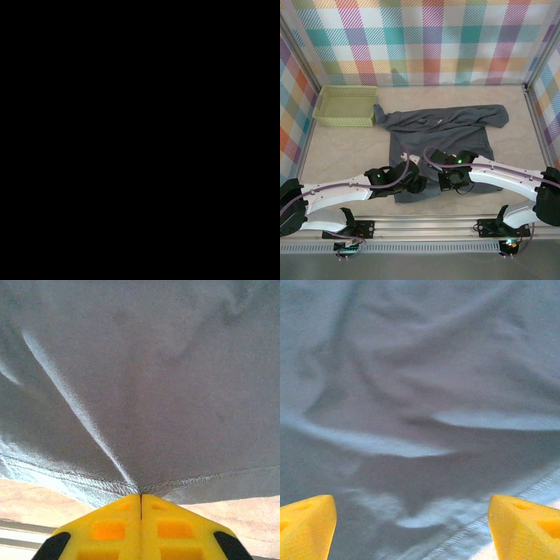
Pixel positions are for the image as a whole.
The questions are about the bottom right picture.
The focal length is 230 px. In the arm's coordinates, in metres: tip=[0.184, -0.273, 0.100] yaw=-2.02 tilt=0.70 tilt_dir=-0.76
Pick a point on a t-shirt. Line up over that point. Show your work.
T-shirt: at (413, 396)
Going straight down, the gripper lands at: (384, 490)
Offset right in the image ≈ 0.023 m
Offset up in the image ≈ 0.073 m
Image right, in the arm's axes = (cos(yaw), sin(yaw)) = (cos(-2.02), sin(-2.02)) = (-0.434, -0.901)
Image up, in the arm's axes = (-sin(yaw), cos(yaw)) = (0.901, -0.434)
Move = offset right * image right + offset up * image up = 0.023 * (-0.434, -0.901) + 0.073 * (0.901, -0.434) = (0.056, -0.052) m
Goal = tip + move = (0.184, -0.273) + (0.056, -0.052) = (0.240, -0.325) m
Length of the move = sqrt(0.056^2 + (-0.052)^2) = 0.076 m
Lined up before the move (within 0.02 m)? 0.076 >= 0.02, so no
